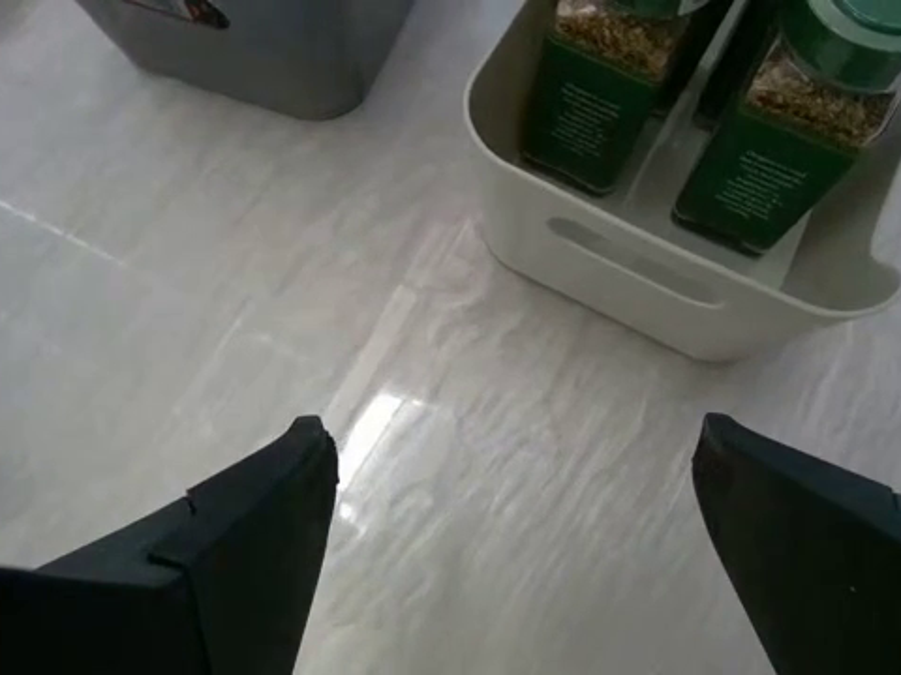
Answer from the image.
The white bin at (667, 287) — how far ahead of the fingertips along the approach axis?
3.7 in
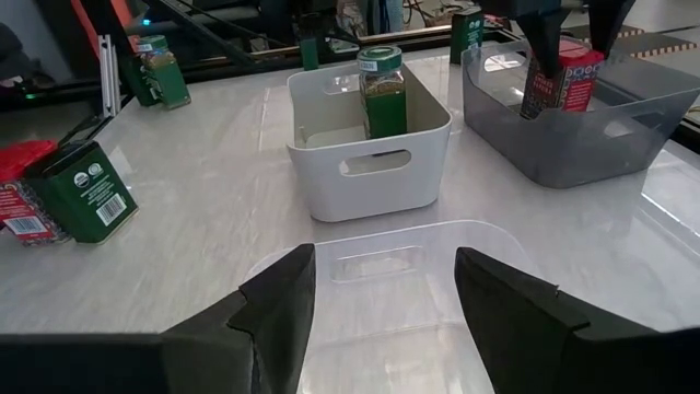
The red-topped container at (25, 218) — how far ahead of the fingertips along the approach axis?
7.9 in
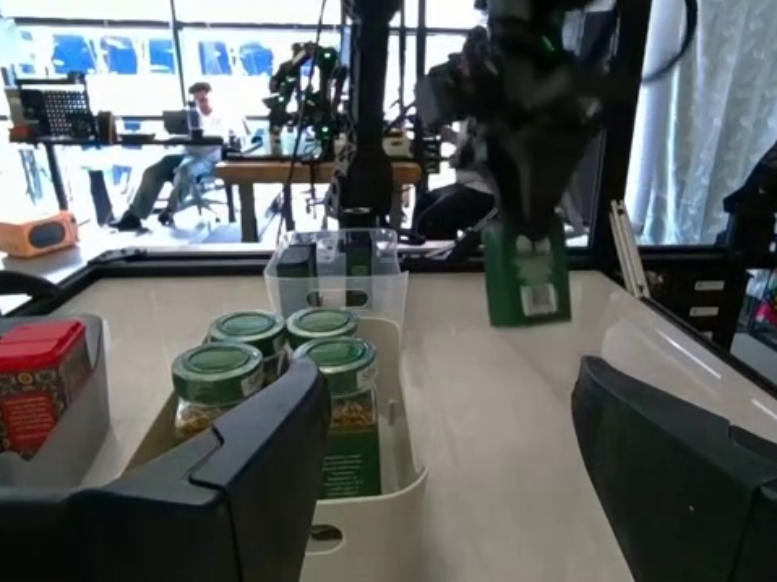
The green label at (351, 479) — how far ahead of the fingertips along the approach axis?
5.7 in
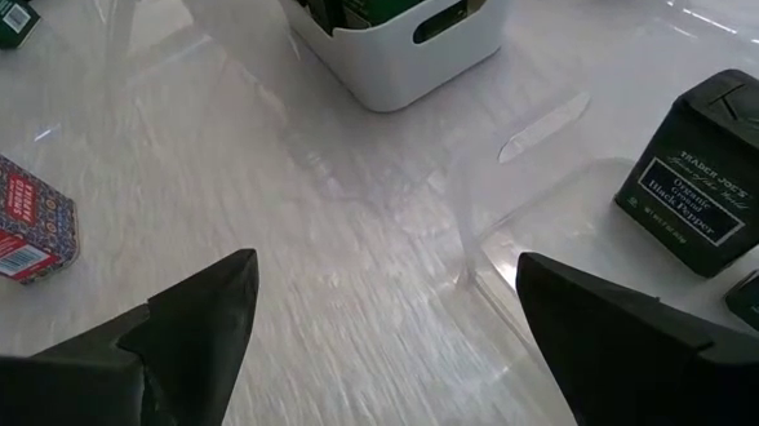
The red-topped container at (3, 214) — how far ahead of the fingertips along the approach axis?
5.6 in
